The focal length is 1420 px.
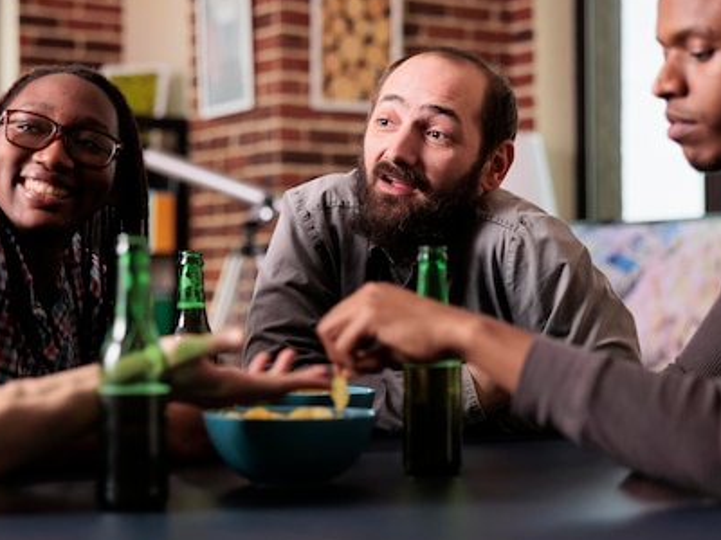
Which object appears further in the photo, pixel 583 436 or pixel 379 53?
pixel 379 53

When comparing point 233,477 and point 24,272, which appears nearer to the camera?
point 233,477

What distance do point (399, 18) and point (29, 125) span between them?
3560 mm

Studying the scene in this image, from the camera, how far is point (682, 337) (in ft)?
12.9

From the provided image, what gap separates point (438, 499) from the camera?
1.22 meters

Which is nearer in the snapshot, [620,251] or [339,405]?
[339,405]

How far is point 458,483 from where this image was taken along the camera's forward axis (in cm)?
133

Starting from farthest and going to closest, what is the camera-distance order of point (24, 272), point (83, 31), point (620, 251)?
point (83, 31)
point (620, 251)
point (24, 272)

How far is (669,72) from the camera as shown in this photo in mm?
1505

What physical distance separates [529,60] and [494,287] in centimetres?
365

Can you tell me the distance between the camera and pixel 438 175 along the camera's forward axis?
7.55 feet

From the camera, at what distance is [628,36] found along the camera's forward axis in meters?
5.60

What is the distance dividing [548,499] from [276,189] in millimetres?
4050

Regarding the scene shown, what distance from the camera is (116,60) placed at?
6598 millimetres

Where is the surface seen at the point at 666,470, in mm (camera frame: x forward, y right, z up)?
(1180, 252, -166)

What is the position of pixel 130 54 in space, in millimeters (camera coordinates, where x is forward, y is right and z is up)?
(6581, -1072, 1005)

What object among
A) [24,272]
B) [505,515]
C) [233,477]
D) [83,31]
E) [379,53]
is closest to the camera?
[505,515]

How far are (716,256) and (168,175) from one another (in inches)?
90.4

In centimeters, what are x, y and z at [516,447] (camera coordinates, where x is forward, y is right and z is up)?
(164, 18, -21)

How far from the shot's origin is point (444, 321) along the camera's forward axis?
126 centimetres

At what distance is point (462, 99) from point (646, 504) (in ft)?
4.01

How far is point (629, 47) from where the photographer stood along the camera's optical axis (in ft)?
18.4

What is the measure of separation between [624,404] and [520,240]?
1.01m
